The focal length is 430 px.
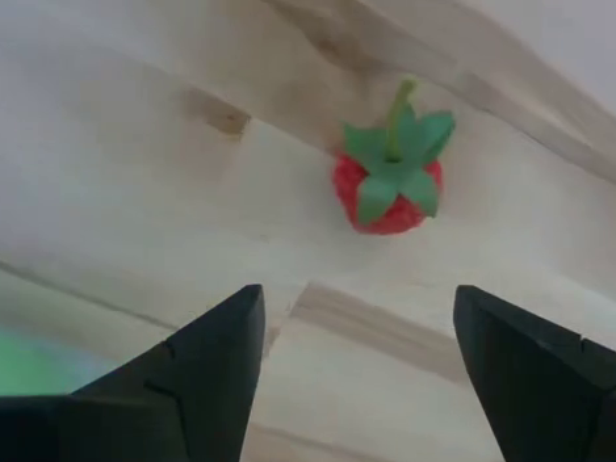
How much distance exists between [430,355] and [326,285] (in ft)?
0.185

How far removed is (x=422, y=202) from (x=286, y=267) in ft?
0.200

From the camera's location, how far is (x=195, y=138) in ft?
0.450

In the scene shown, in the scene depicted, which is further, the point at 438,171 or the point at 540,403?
the point at 438,171

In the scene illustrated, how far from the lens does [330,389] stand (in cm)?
18.2

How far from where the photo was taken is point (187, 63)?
128 millimetres

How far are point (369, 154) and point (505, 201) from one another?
6.1 centimetres

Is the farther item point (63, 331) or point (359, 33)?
point (63, 331)

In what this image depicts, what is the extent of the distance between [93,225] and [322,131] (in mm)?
83

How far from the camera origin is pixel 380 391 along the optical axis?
184 millimetres

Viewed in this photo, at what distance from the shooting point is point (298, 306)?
164 millimetres

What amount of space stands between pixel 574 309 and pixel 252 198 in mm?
137

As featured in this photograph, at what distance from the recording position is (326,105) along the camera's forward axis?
0.134 metres

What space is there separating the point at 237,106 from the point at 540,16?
0.096m

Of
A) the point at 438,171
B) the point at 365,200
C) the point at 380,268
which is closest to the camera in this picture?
the point at 365,200

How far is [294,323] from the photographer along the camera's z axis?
0.168 meters

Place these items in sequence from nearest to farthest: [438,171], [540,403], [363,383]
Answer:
[540,403]
[438,171]
[363,383]

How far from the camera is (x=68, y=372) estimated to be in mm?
165

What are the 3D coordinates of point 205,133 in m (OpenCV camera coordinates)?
(-0.032, -0.031, 0.137)

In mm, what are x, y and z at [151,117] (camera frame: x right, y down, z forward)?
(-48, -35, 134)

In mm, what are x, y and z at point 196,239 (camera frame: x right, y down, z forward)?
(-39, 3, 152)

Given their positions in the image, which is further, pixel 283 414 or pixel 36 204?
pixel 283 414

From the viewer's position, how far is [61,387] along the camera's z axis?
158 millimetres
